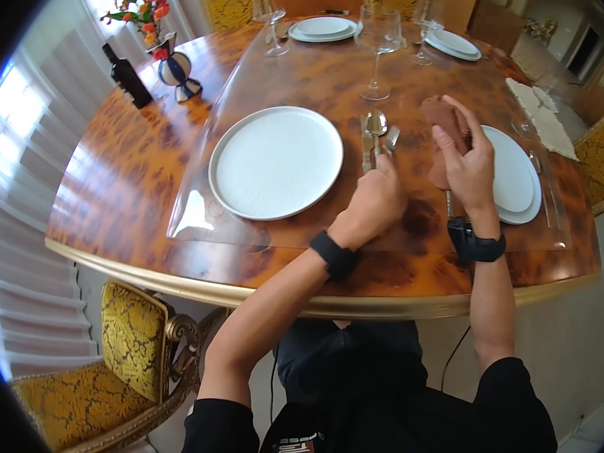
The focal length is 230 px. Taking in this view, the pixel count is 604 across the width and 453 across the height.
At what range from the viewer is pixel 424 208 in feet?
1.11

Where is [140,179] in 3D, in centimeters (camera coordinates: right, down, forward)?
(-40.7, -11.4, 46.7)

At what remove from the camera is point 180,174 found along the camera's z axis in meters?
0.44

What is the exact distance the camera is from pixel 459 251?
11.11 inches

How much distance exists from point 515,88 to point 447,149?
68.2 centimetres

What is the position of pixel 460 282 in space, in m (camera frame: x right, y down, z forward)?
(0.247, 0.090, 0.297)

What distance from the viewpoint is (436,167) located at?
257mm

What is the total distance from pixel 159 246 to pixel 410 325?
0.60m

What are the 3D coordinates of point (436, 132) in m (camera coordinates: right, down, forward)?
(0.163, -0.117, 0.232)

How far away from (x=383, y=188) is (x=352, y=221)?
0.06m

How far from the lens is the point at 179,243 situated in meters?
0.39

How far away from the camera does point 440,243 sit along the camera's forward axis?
12.73 inches

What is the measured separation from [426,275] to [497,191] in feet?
0.68

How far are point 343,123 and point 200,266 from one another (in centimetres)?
37.7

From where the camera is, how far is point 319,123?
0.39m

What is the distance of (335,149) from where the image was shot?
0.36 meters

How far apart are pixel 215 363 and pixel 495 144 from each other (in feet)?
1.98

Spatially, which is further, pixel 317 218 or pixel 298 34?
pixel 298 34

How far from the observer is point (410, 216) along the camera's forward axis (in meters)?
0.34
